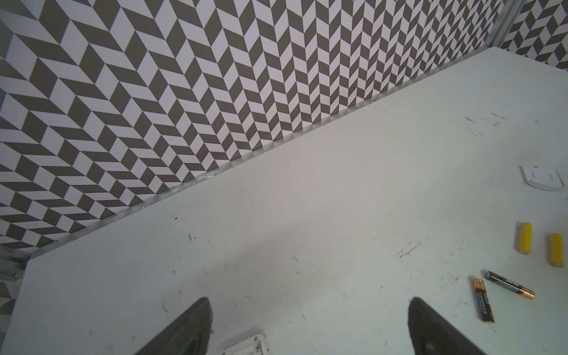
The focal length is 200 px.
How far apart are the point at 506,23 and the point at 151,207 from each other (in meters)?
0.95

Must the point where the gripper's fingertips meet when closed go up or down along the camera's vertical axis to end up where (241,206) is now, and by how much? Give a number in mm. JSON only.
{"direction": "up", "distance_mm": 31}

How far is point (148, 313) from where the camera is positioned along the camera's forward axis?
0.853 ft

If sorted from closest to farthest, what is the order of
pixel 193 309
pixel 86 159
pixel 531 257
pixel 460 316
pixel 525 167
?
pixel 193 309 < pixel 460 316 < pixel 531 257 < pixel 86 159 < pixel 525 167

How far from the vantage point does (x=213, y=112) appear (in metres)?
0.35

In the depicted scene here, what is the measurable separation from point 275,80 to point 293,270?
309mm

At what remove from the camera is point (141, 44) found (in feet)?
0.83

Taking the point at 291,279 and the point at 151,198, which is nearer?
the point at 291,279

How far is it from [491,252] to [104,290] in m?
0.54

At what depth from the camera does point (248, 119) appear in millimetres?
387

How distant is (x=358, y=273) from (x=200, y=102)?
346mm

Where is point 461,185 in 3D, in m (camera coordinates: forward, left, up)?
(0.325, -0.252, 0.015)

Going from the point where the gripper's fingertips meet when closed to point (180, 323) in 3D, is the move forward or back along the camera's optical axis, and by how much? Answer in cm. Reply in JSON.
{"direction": "back", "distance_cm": 2.4}

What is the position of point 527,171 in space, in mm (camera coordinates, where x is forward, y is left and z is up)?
(328, -364, 38)

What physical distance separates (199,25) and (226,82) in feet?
0.23

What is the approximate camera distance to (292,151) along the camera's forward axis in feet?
1.31

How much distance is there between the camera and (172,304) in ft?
0.86

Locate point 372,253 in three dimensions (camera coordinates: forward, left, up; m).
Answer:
(0.278, -0.092, -0.075)

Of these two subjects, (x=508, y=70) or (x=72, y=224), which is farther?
(x=508, y=70)

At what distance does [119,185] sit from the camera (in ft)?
1.14

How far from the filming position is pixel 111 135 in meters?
0.30

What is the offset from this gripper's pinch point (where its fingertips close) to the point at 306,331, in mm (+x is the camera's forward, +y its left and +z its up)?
(140, 0, -99)

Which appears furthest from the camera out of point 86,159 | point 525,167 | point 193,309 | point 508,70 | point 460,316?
point 508,70

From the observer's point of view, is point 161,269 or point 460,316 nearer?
point 460,316

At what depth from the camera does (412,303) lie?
0.311ft

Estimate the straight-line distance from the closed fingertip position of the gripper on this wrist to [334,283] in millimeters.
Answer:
180

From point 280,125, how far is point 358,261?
30.1cm
